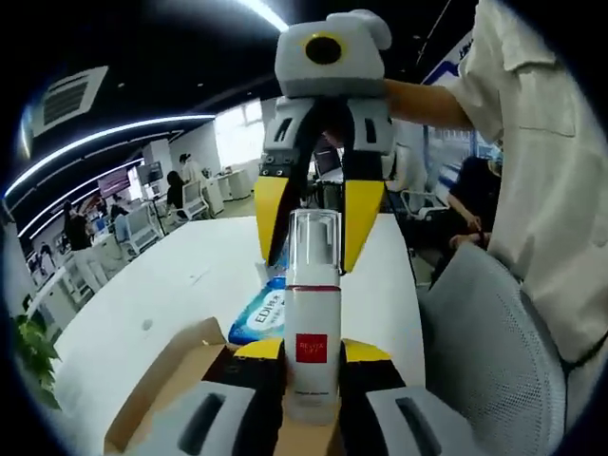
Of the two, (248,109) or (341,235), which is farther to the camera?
(248,109)

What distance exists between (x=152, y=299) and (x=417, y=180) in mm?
1936

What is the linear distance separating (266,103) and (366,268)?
15.862 ft

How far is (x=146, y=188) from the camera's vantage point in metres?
2.418

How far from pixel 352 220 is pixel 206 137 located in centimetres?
585.0

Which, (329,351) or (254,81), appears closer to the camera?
(329,351)

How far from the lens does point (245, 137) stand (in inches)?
163.12

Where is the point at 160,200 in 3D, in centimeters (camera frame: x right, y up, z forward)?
(-270.2, 81.7, 269.6)

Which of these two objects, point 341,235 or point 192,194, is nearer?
point 341,235

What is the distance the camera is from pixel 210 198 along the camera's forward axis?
10.752 feet

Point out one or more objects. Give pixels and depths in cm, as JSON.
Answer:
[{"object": "blue wipes pack", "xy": [261, 313], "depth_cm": 33.0}, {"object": "white bottle", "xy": [312, 338], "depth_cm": 8.8}]

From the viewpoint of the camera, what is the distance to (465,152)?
174.5 centimetres

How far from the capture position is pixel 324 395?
81 mm

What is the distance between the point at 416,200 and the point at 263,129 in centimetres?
399.5

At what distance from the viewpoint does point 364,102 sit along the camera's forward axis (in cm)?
11.6

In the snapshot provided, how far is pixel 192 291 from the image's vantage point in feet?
1.525

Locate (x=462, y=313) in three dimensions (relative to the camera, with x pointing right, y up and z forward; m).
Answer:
(0.237, -0.106, 0.241)

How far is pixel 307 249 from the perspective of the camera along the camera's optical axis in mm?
100
